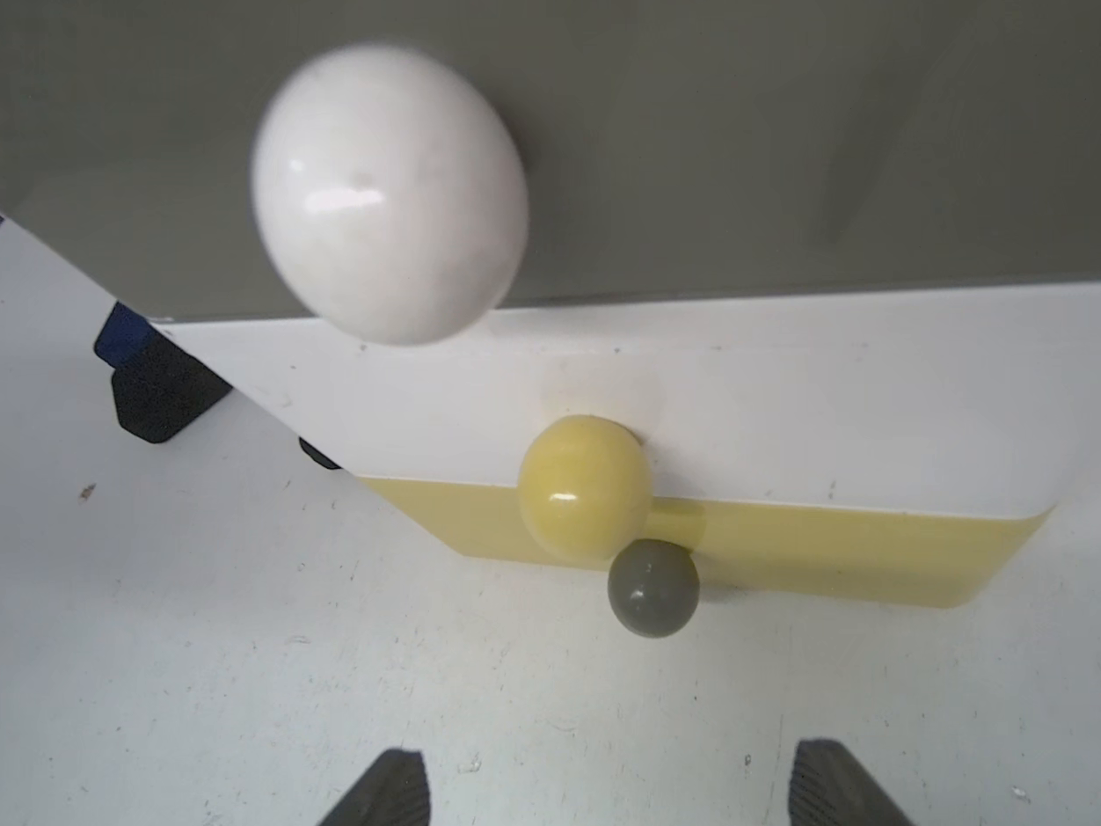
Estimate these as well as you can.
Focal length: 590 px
Determine whether the yellowish ball knob is wider than 0.5 inches. Write 1 for yes and 0 for no. 1
In this picture, how far from the camera is the yellowish ball knob? 4.6 inches
